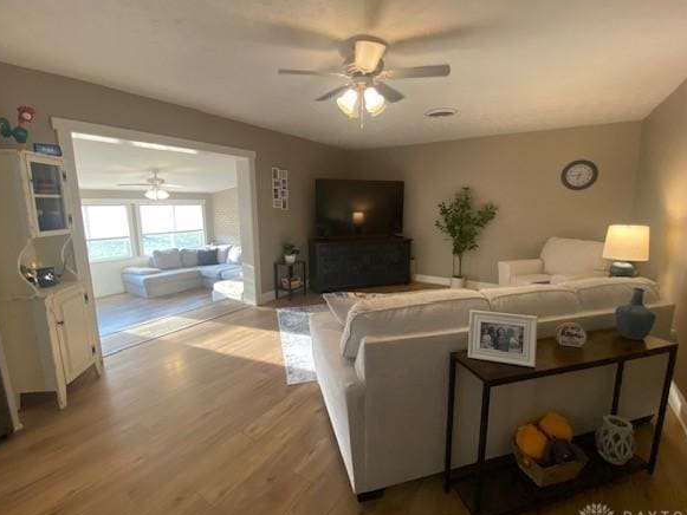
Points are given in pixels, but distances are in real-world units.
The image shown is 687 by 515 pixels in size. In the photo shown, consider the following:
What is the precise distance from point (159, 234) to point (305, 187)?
3995 millimetres

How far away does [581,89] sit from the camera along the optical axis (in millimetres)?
2885

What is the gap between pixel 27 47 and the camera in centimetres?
208

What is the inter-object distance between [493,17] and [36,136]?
317 centimetres

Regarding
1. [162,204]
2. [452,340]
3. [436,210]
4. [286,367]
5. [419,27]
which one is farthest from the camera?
[162,204]

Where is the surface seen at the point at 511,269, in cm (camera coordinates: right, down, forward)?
(213, 16, 410)

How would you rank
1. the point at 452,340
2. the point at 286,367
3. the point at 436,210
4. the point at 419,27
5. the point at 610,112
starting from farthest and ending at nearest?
the point at 436,210 > the point at 610,112 > the point at 286,367 > the point at 419,27 > the point at 452,340

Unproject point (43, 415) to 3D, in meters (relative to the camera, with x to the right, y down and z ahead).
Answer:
(-2.00, 1.05, 2.21)

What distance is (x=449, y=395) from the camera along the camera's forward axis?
1.47 metres

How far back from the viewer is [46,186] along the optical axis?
7.53 feet

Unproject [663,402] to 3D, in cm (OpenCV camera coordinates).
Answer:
(155, 70, 156)

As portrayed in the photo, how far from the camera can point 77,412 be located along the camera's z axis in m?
2.23

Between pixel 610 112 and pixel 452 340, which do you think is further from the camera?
pixel 610 112

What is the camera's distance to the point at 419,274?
584 cm

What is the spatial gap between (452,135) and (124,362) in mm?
4924

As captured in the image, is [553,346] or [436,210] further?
[436,210]

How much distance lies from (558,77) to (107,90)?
376 centimetres

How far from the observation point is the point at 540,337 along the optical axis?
1.59 m

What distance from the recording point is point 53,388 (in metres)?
2.25

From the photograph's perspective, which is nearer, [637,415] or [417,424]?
[417,424]

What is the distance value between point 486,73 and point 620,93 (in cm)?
156

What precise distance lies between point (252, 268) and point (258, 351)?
164 centimetres

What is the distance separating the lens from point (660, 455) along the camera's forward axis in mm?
1755
